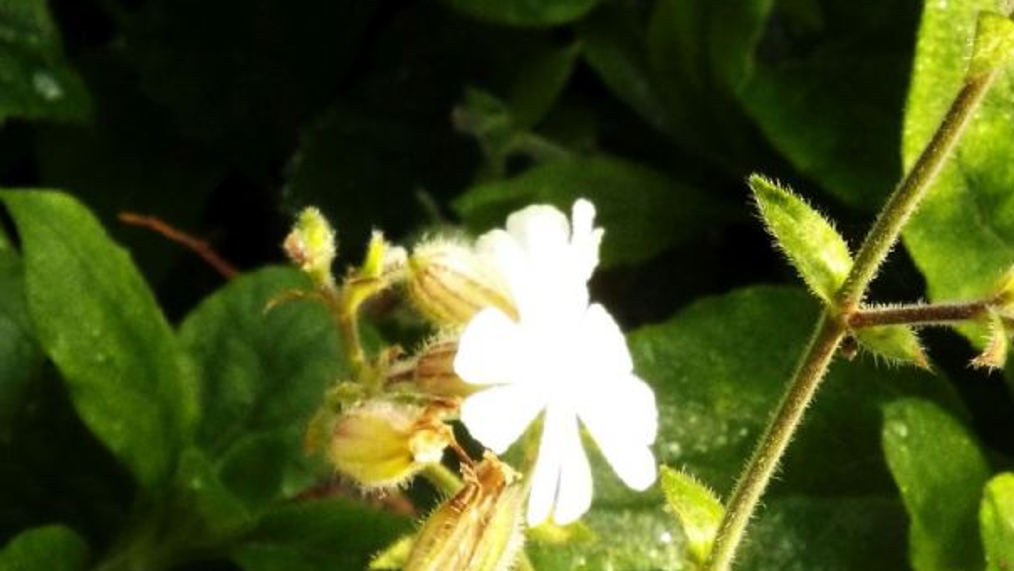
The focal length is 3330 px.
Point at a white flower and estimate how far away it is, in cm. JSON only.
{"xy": [556, 363], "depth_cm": 28.4}
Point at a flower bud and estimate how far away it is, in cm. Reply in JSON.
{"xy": [465, 563], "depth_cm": 29.1}
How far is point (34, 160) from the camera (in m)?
0.43
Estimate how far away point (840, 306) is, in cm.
29.8
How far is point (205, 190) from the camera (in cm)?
42.8
